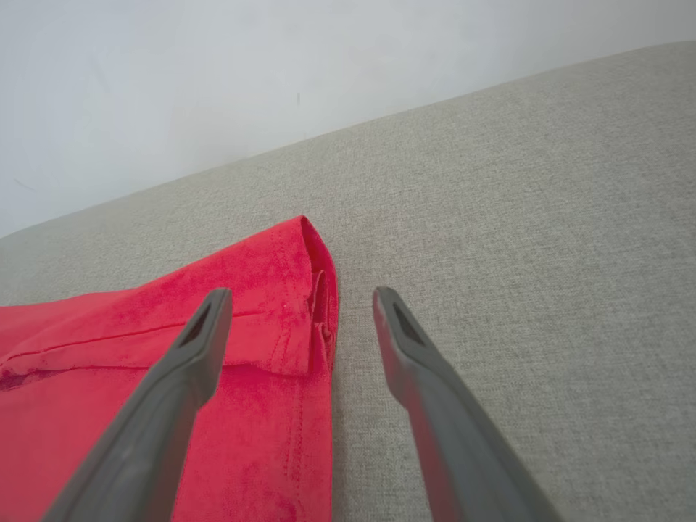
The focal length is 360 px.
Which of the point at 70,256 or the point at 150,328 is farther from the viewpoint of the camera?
the point at 70,256

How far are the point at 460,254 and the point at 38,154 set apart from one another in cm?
72.3

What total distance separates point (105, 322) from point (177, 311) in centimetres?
4.6

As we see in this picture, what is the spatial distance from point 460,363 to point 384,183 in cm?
14.5

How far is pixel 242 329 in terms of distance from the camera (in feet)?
0.565

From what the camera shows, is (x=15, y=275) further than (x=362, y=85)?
No

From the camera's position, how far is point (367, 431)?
150 millimetres

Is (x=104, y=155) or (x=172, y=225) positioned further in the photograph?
(x=104, y=155)

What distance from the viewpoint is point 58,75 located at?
0.471 metres

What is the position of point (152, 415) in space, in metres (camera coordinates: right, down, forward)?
(-0.036, 0.029, 0.063)

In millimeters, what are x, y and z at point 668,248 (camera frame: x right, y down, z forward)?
(146, -6, 172)

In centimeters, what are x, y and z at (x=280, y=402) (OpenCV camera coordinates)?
(-2.9, 6.1, 15.2)

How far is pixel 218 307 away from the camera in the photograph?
0.302ft

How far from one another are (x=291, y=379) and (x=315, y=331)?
0.023 metres

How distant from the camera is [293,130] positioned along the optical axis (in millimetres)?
532

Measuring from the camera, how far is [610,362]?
0.478 feet

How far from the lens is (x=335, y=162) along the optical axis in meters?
0.310

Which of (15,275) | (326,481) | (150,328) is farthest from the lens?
(15,275)

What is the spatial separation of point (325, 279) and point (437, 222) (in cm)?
7.6

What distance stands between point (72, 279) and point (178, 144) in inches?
12.76

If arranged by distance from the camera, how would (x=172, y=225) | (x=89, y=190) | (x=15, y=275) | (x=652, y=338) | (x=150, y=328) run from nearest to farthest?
(x=652, y=338) < (x=150, y=328) < (x=172, y=225) < (x=15, y=275) < (x=89, y=190)

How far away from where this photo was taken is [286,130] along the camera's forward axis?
532 mm

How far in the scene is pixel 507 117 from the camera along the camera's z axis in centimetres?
28.8
